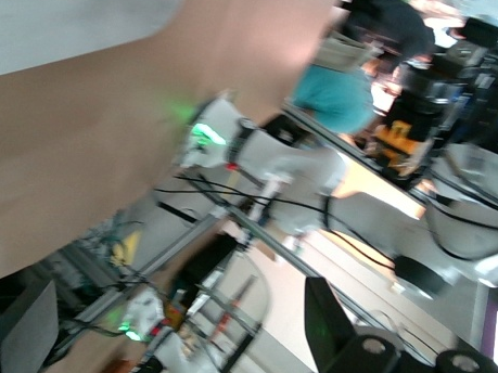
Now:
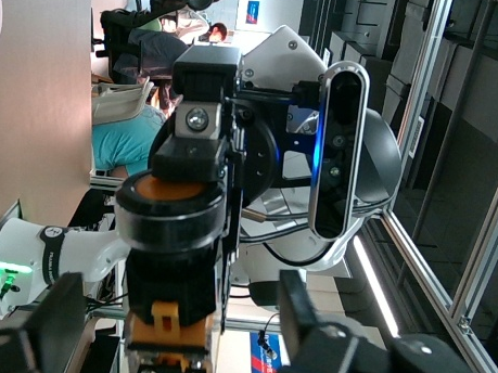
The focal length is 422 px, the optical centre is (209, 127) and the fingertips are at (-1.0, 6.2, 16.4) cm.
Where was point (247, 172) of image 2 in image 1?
[473, 115]
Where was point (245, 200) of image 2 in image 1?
[454, 137]
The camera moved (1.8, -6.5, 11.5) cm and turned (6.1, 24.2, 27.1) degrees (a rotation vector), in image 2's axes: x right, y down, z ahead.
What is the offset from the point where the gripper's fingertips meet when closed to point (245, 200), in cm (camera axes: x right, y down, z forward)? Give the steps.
Match in image 1: (454, 137)
Lens distortion: small
Corrected for the turn = (454, 137) rotated by (-6.1, -24.2, -27.1) degrees = (249, 117)
Parallax in y = 117 - 200 = -83 px
Pixels from centre = 117 - 127 = -10 px
Depth = (focal length * move down - pixels from centre * move ahead) / parallax = (422 * (-6.5) - (-10) * 11.5) / (-83) = (-2743 - (-115)) / (-83) = -2628 / (-83) = 31.7 cm
Right of the camera = (x - centre x) * depth / focal length = (245 - 209) * 31.7 / 422 = 2.7 cm
Down from the camera = (y - centre y) * depth / focal length = (200 - 127) * 31.7 / 422 = 5.5 cm
Offset = (right, down, depth) - fingertips = (2.7, 5.5, 31.7) - (-1.0, 6.2, 16.4) = (3.7, -0.7, 15.3) cm
Between the fingers? no
